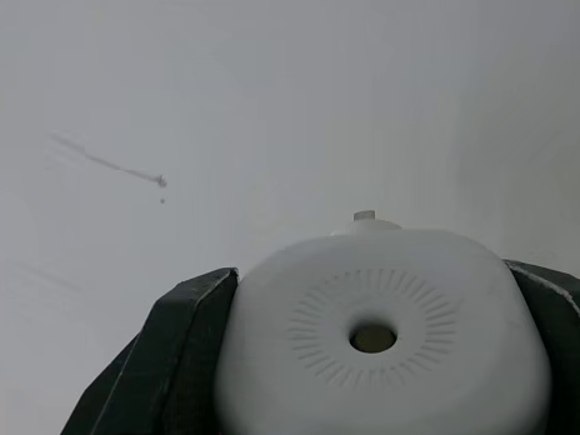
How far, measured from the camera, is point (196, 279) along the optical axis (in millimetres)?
93

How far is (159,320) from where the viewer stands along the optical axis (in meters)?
0.07

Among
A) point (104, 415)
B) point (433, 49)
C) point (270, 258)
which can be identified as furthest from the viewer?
point (433, 49)

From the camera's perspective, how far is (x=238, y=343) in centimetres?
8.4

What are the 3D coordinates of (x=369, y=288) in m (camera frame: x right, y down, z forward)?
(0.015, 0.013, 0.088)

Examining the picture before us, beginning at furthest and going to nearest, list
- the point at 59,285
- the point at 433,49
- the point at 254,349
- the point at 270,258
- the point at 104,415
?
the point at 59,285, the point at 433,49, the point at 270,258, the point at 254,349, the point at 104,415

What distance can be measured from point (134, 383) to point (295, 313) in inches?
1.24

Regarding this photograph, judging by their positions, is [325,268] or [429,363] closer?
[429,363]

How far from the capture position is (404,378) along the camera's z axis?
72 millimetres

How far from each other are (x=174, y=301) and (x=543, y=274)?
6.5 centimetres

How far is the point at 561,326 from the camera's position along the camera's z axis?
2.85 inches

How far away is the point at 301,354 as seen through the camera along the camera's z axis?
79 millimetres

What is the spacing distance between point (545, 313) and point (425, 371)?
2.4 centimetres

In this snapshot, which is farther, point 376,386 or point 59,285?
point 59,285

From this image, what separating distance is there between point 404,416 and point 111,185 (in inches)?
6.92

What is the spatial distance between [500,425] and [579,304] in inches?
0.86

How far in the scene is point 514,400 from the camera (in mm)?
67

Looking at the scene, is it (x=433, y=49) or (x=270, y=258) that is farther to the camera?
(x=433, y=49)

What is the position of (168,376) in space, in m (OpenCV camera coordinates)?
(-0.015, 0.020, 0.063)

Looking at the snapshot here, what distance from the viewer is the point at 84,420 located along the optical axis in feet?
0.20

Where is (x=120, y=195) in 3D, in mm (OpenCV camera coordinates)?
(-72, -9, 213)

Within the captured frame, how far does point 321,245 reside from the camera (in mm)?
100
